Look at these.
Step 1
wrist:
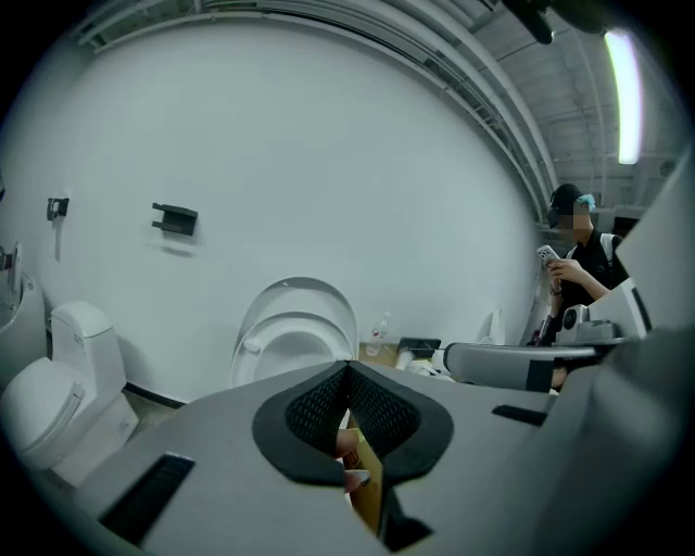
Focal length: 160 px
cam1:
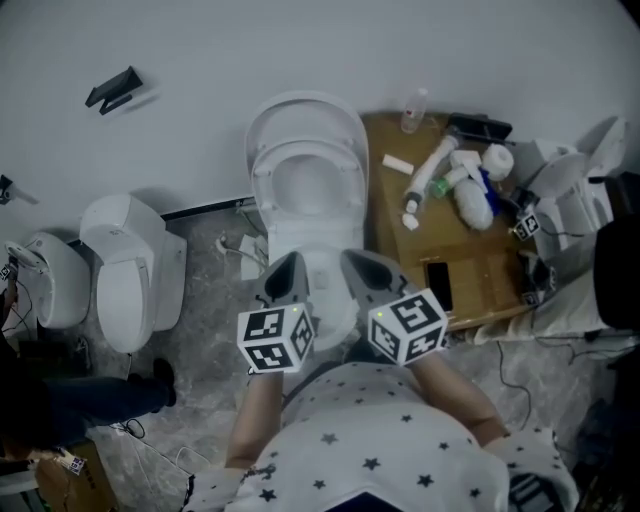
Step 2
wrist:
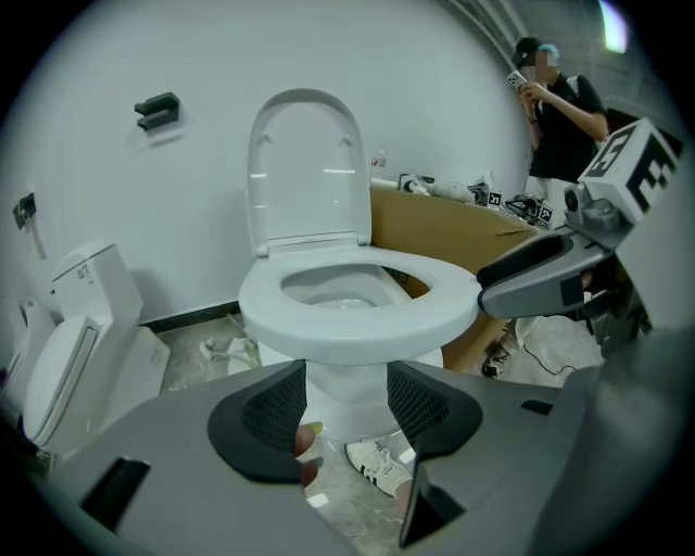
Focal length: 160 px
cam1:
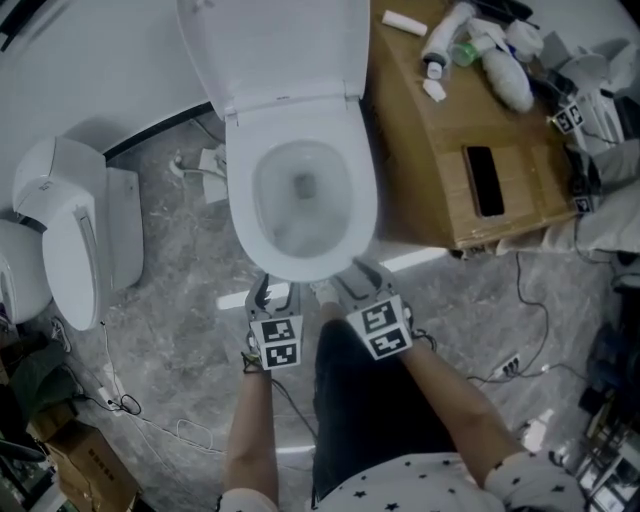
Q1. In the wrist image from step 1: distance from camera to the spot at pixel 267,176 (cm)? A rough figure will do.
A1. 56

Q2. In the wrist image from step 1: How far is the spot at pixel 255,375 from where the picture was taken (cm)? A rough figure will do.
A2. 41

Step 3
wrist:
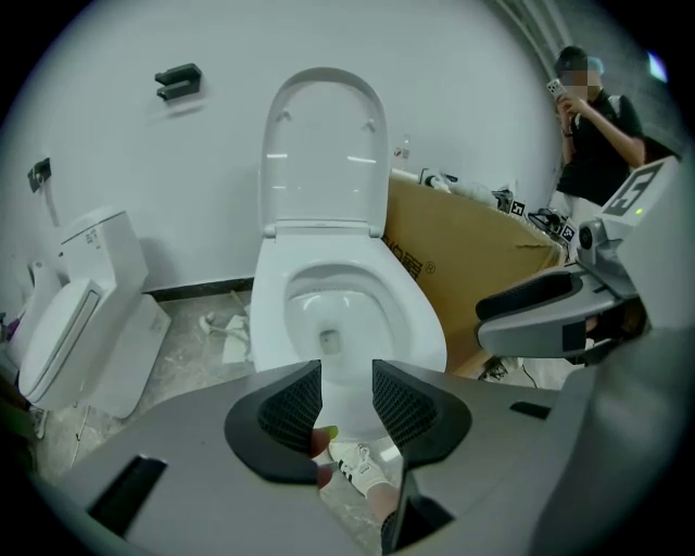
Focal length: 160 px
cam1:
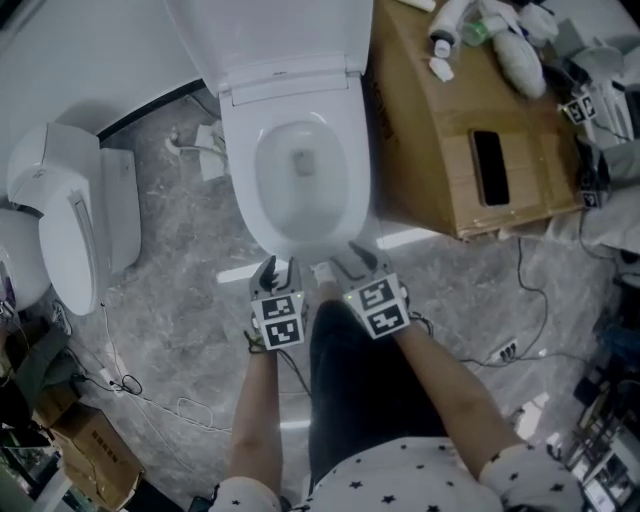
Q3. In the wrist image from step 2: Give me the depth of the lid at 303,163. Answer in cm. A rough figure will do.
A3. 43

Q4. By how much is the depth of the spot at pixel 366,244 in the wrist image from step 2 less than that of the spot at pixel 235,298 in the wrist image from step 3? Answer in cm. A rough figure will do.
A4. 24

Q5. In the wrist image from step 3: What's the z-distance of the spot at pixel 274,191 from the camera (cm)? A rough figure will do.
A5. 42

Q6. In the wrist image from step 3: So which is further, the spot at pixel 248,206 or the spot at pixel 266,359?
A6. spot at pixel 248,206

